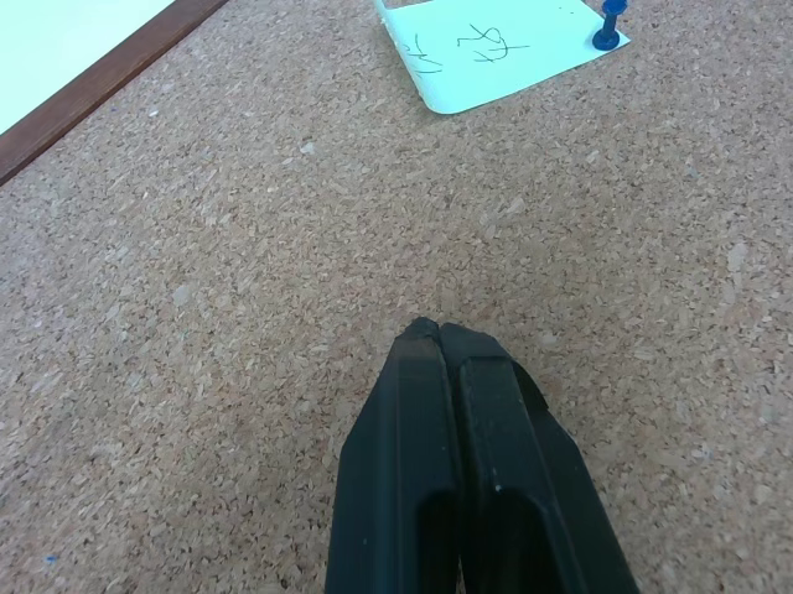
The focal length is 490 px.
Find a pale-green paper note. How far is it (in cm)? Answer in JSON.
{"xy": [496, 45], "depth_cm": 15.1}
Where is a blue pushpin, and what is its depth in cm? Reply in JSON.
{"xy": [606, 26], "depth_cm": 14.2}
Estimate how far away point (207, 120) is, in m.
0.151
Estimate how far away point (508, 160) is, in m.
0.128
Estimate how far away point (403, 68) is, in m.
0.152
